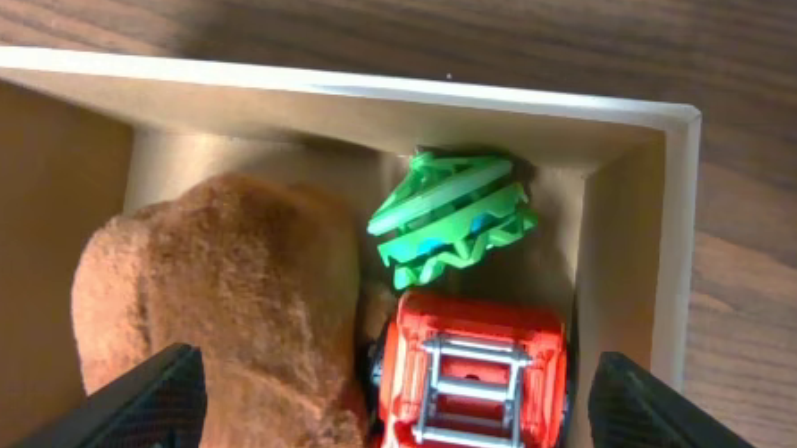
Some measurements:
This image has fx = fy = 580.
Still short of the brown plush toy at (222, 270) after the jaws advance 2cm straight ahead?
Yes.
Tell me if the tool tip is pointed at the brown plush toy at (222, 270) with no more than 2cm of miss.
No.
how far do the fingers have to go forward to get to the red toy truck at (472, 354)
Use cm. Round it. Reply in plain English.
For the fingertips to be even with the red toy truck at (472, 354), the arm must advance 5cm.
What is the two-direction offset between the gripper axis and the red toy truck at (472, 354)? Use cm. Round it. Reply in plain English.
To center the red toy truck at (472, 354) on the tool axis, the gripper moves 2cm right and 3cm down.
